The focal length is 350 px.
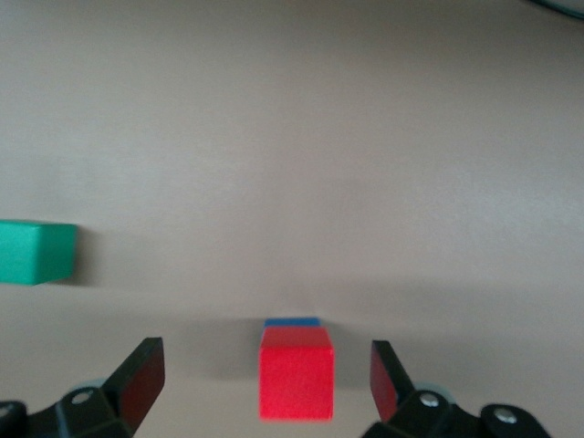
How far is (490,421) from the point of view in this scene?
95mm

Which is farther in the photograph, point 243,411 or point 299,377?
point 243,411

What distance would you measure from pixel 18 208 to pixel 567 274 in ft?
1.705

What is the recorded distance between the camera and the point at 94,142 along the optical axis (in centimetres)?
32.7

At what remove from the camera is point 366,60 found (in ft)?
1.093

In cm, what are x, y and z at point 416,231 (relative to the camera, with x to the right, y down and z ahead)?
(11.5, 1.0, 33.2)

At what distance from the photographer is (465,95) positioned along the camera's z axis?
0.334m

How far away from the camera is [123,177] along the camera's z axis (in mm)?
327

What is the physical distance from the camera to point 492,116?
0.335m

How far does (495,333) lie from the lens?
1.086ft

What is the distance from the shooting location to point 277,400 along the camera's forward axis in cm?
24.5

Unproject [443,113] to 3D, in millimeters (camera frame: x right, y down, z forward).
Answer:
(142, -102, 334)

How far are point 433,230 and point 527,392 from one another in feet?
0.583

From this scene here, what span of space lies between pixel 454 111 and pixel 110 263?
0.354 m

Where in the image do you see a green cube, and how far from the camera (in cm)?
[36, 254], 27.7 cm

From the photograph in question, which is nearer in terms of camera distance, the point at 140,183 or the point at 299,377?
the point at 299,377

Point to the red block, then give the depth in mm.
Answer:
(297, 374), 246 mm

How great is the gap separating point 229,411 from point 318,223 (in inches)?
7.61
